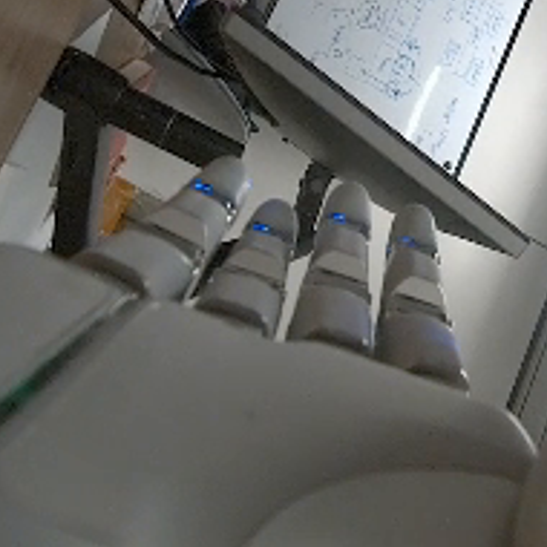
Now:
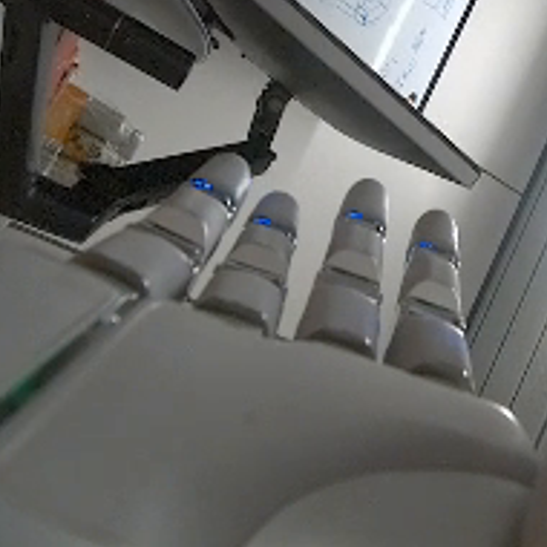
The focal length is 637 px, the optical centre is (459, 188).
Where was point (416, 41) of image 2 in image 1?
[447, 111]
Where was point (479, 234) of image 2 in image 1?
[524, 300]
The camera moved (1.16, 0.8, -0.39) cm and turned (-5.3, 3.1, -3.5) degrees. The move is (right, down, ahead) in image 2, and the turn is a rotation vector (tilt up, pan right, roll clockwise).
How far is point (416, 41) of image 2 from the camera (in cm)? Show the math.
Same point in image 1: (447, 111)
Lens distortion: small, but non-square pixels can throw off triangulation
Depth by eye ~ 222.6 cm
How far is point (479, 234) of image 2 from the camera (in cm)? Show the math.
Same point in image 1: (524, 300)
Lens distortion: small, but non-square pixels can throw off triangulation
Depth by eye ~ 276.9 cm
